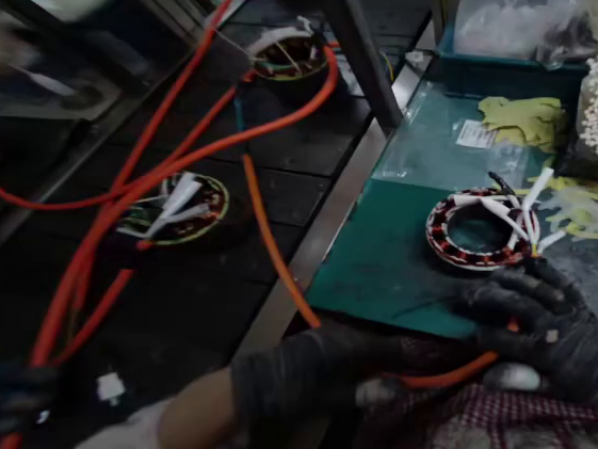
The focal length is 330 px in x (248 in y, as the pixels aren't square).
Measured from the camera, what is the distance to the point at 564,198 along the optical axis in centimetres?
32.9

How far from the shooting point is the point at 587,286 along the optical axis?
0.28 metres

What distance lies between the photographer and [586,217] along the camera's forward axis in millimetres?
308

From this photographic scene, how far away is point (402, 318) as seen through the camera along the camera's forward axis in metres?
0.37

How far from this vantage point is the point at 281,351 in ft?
0.99

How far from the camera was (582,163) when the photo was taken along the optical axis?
1.055 ft

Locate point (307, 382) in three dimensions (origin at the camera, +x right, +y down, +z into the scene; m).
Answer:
(0.008, 0.161, 0.279)

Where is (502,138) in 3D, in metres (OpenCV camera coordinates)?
(0.271, -0.165, 0.405)

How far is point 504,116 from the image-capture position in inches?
15.87

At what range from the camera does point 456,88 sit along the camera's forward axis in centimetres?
44.8

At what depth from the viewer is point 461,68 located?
40.8cm

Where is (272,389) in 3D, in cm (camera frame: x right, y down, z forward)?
(-1.6, 16.3, 28.1)
